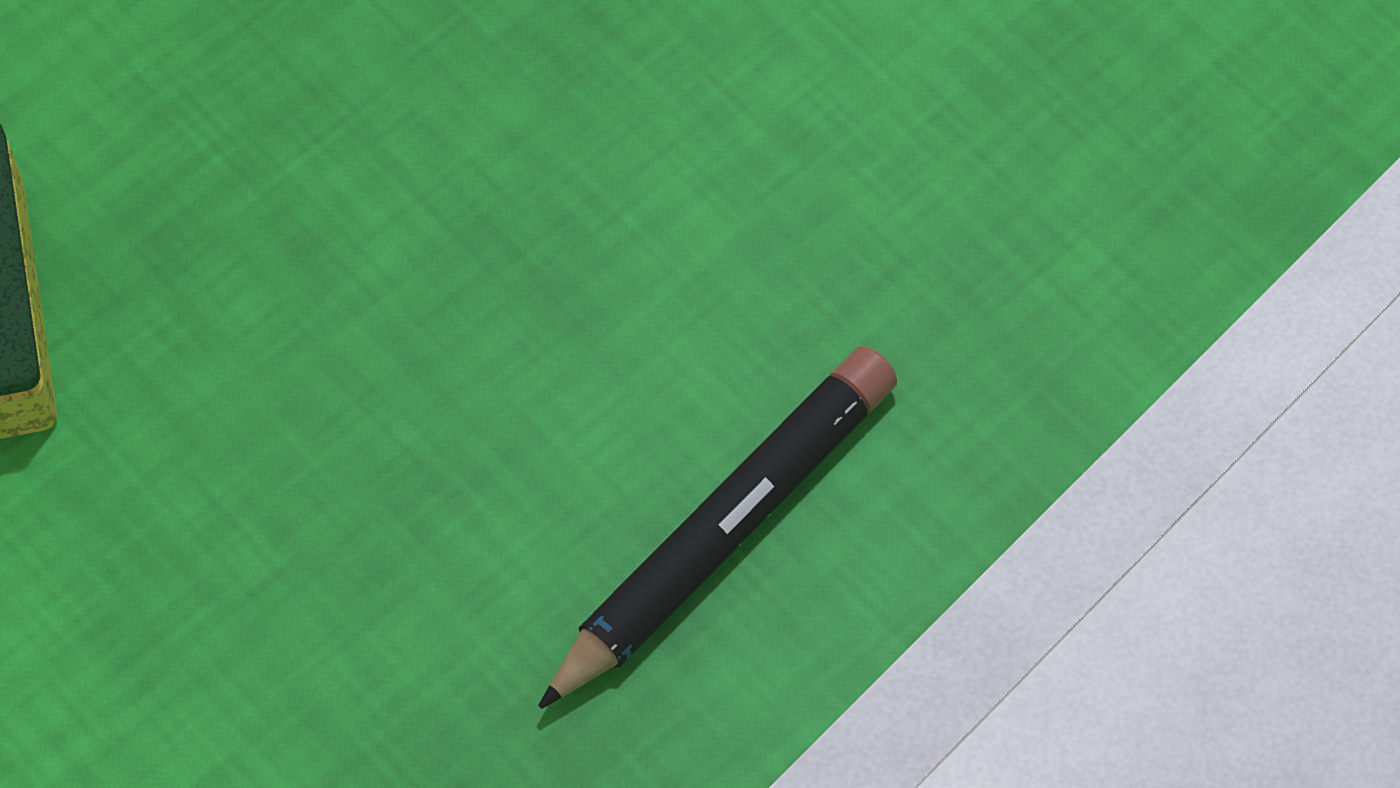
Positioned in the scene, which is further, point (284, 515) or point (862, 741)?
point (284, 515)

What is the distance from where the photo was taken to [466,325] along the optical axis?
73.0 centimetres

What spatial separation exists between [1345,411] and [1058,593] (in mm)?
42

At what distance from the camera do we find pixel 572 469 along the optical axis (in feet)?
2.34

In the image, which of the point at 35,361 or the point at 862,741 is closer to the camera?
the point at 862,741

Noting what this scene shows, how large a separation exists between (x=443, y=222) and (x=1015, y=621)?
1.275 ft

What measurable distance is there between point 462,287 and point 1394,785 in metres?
0.40

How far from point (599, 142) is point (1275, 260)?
0.16m

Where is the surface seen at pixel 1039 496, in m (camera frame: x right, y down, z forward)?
(0.074, 0.022, 0.711)

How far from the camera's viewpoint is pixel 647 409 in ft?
2.36

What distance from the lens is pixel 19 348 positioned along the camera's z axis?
0.70 meters

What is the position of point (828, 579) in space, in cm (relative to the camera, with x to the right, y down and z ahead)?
(2.8, 4.0, 70.3)

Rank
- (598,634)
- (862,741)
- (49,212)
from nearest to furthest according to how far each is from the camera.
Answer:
(862,741) → (598,634) → (49,212)

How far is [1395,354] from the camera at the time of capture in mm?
385

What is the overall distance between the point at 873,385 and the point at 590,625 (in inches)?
3.26

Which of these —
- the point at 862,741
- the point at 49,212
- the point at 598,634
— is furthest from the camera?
the point at 49,212

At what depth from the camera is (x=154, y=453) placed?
28.21 inches

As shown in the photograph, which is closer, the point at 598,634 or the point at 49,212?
the point at 598,634

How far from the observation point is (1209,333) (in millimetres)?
728

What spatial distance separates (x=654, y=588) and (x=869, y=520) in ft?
0.17

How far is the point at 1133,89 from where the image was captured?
75.6cm

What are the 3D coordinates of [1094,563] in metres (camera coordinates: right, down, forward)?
(0.045, 0.019, 0.373)

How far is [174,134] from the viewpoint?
0.75m
